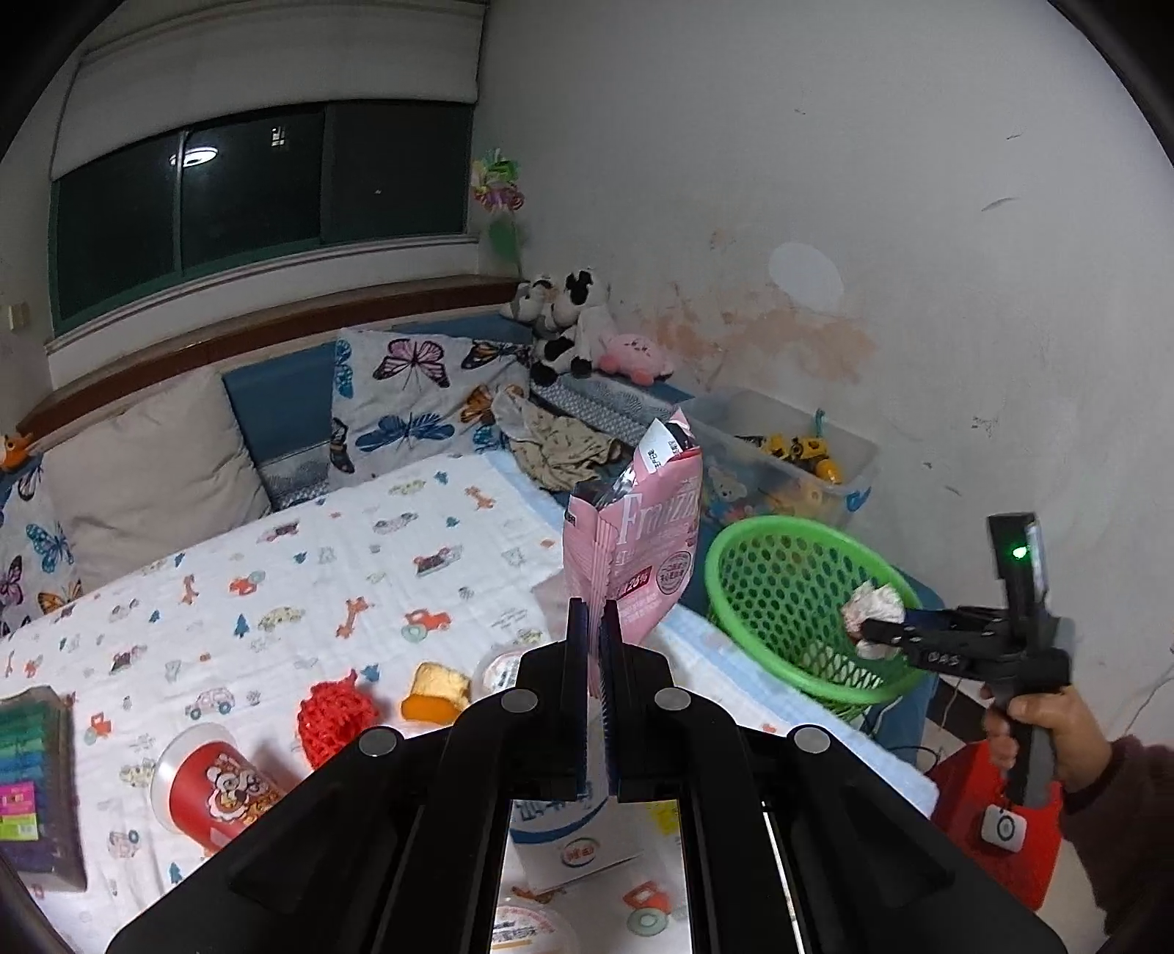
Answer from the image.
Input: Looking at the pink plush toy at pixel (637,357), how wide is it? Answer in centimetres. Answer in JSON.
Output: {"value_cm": 20.8}
